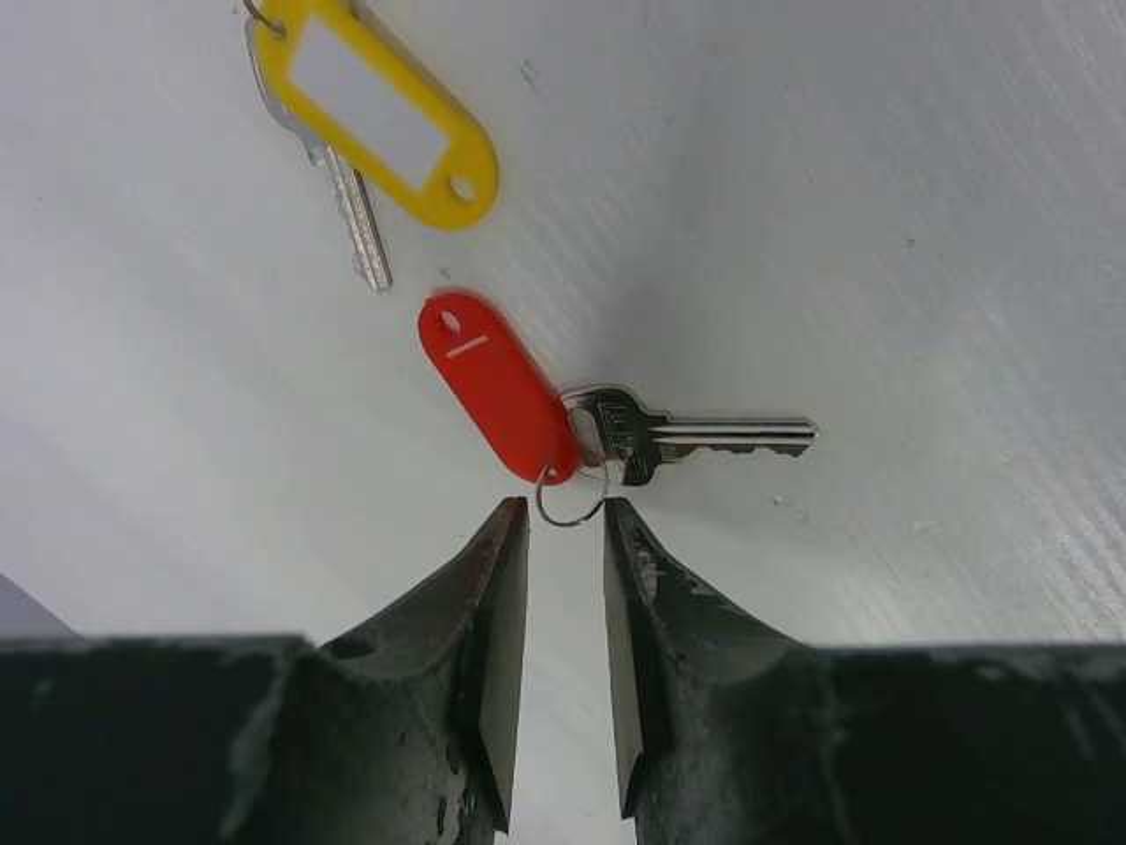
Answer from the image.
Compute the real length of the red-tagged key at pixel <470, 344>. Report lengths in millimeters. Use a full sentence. Along its longest axis, the red-tagged key at pixel <470, 344> measures 48mm.
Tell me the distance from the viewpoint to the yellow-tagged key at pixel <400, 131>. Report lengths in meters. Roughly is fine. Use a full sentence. Seen from the camera, the yellow-tagged key at pixel <400, 131> lies at a depth of 0.12m.
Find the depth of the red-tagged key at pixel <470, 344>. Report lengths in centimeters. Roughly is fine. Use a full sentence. The camera sees the red-tagged key at pixel <470, 344> at a depth of 14cm.
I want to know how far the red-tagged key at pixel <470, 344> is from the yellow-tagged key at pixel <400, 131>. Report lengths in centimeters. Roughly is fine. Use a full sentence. The 3D distance between the red-tagged key at pixel <470, 344> and the yellow-tagged key at pixel <400, 131> comes to 4cm.
